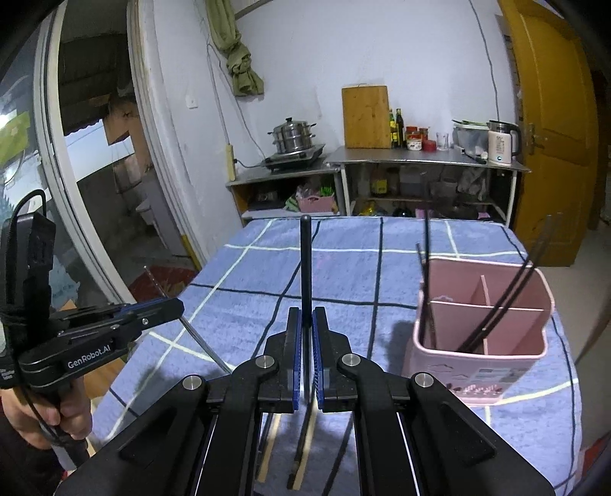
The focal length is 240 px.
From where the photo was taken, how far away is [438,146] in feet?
3.950

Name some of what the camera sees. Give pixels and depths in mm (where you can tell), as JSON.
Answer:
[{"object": "pink divided utensil holder", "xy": [477, 366], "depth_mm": 149}, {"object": "black chopstick", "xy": [305, 263]}]

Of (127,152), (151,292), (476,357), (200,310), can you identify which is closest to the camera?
(476,357)

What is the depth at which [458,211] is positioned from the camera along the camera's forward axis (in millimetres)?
1119

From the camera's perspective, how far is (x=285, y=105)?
4.759ft

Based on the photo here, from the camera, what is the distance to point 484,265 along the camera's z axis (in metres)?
0.192

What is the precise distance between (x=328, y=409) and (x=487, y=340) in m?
0.222

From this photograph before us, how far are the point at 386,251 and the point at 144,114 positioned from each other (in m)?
1.420

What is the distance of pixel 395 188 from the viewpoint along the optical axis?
144.0 centimetres

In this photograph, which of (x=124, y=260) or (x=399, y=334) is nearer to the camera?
(x=399, y=334)

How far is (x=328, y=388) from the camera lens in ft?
0.225

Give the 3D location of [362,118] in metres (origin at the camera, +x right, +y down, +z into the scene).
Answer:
(0.384, -0.902, 1.309)

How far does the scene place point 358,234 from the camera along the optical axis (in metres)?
0.542

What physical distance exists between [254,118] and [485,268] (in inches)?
72.39

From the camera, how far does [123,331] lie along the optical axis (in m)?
0.111

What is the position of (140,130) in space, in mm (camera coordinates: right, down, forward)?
(-1868, -1454, 1922)

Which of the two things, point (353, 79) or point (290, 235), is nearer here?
point (290, 235)

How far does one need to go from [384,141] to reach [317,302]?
4.370ft
